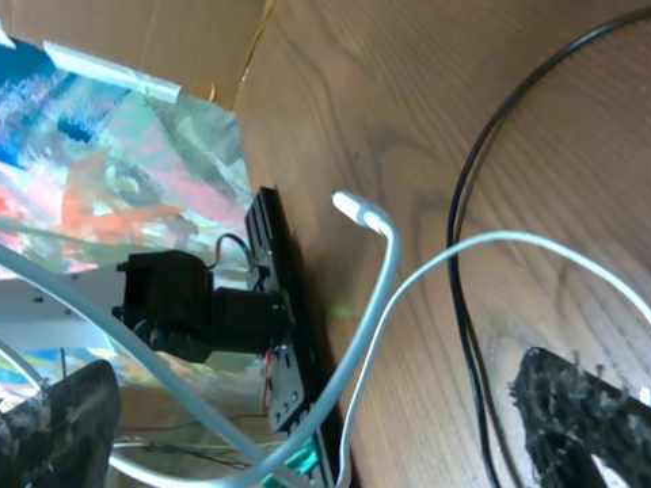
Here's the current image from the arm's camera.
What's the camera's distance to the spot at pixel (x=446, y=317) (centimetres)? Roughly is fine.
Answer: 29 cm from the camera.
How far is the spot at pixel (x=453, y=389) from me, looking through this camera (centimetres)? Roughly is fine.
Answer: Close to 27 cm.
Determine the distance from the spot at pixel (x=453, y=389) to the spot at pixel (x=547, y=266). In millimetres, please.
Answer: My estimate is 94 mm.
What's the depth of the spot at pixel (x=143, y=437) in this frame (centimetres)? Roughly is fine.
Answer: I'd say 138 cm.
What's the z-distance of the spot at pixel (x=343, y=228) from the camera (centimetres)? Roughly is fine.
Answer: Around 42 cm.
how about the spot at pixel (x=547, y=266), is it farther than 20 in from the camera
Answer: No.
